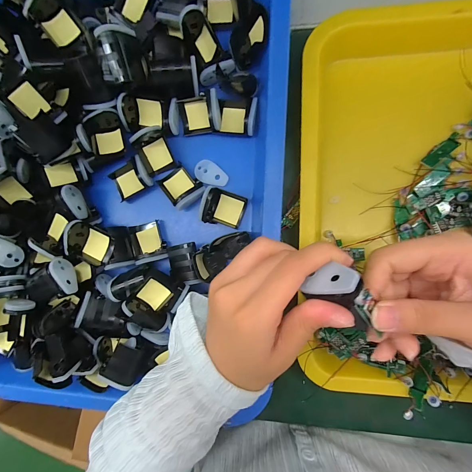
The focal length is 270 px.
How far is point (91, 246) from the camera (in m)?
0.251
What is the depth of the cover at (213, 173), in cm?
27.5
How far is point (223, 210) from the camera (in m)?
0.259
